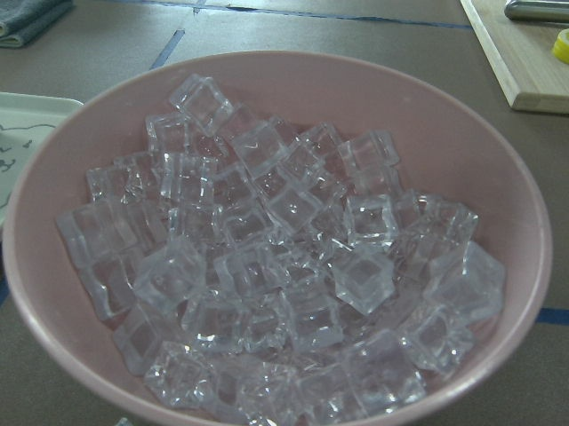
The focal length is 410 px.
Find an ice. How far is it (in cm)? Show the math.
Pixel: (198, 98)
Edges: (183, 83), (225, 122)
Apparent size = √((225 − 183)² + (122 − 83)²) = 57 px
Actual size ≈ 3.0 cm
Depth = focal length × actual size ÷ apparent size = 410 × 3.0 ÷ 57 = 21.6 cm
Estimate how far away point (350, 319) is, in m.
0.186
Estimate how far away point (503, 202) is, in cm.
18.8
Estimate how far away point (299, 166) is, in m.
0.230
